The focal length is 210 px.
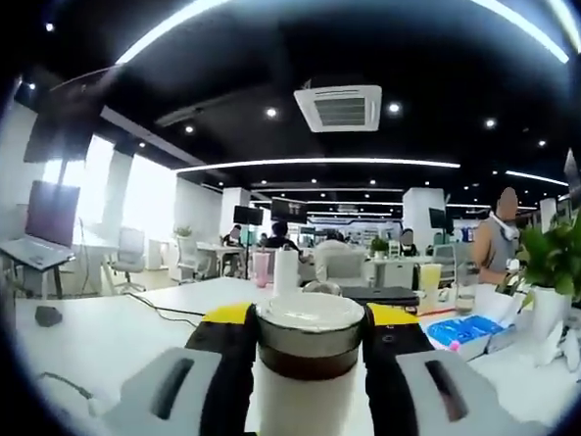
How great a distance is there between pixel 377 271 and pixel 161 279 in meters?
3.408

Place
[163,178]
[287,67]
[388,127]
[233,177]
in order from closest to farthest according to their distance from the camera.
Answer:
[287,67], [388,127], [163,178], [233,177]

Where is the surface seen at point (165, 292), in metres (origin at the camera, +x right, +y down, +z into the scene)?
(-0.505, 0.296, 0.679)

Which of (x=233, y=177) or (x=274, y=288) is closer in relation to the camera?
(x=274, y=288)

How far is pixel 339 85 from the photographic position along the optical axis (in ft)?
6.327

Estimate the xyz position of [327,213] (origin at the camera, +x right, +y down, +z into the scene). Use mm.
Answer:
(920, -122, 5074)

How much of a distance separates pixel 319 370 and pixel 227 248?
3706 mm

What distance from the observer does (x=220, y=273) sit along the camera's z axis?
3469 mm

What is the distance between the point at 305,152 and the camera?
407.8cm

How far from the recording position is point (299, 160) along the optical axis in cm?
418.5

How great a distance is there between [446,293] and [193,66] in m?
3.177

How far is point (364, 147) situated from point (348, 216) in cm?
190.5

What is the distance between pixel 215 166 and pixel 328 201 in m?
3.026

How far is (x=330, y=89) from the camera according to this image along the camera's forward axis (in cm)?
193.0

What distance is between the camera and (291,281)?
808 millimetres

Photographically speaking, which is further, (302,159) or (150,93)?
(302,159)

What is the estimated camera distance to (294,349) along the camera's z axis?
82 mm

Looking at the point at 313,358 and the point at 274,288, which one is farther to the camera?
the point at 274,288

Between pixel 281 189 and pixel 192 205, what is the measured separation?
2.553 m

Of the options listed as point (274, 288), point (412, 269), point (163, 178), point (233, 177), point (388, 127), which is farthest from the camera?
point (233, 177)

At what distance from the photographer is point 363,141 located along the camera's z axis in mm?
3385

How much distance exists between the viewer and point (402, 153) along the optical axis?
352.3cm

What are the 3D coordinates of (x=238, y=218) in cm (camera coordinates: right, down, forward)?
(-98.2, 0.2, 384.0)
